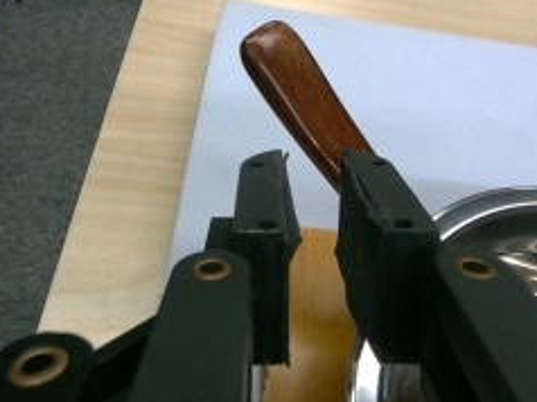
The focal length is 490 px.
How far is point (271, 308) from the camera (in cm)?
7.7
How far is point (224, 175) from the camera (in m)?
0.19
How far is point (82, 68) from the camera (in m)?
1.08
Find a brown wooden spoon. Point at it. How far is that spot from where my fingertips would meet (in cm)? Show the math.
Where the fingertips would meet: pixel (313, 189), depth ≈ 11.4 cm
Brown wooden spoon: pixel (298, 93), depth ≈ 9.4 cm
Ahead = object depth - fingertip depth = 9.4 - 11.4 = -2.0 cm
Right of the fingertips ≈ -0.4 cm
Down from the fingertips ≈ -1.9 cm
Total distance = √(ahead² + right² + down²) = √((-2.0)² + (-0.4)² + (-1.9)²) = 2.8 cm
